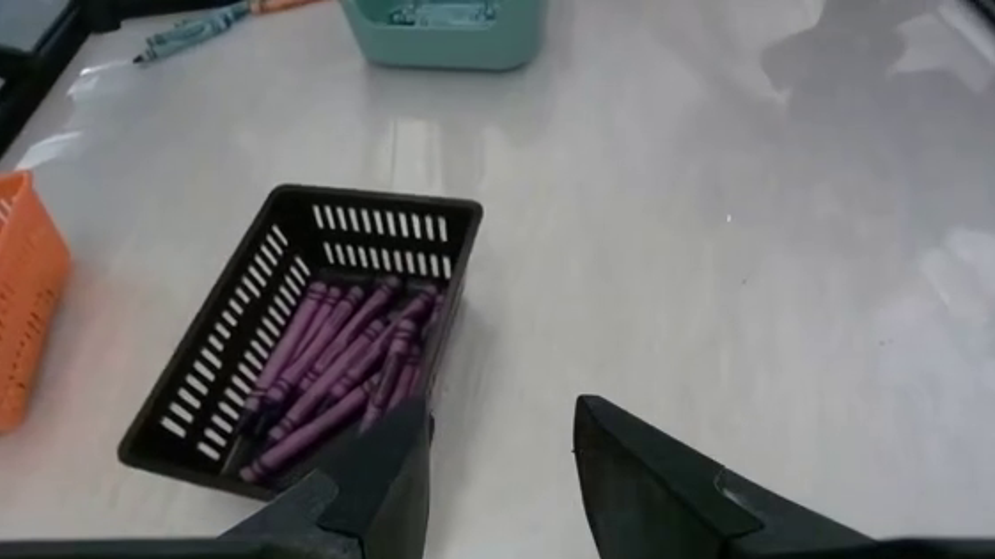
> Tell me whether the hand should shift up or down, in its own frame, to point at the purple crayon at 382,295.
down
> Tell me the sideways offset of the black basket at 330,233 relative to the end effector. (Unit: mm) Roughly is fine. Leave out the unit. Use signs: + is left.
+76
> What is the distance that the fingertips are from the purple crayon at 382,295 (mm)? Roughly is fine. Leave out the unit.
210
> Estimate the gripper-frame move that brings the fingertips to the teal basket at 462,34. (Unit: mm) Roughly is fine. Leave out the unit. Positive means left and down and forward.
+2, -111, +364
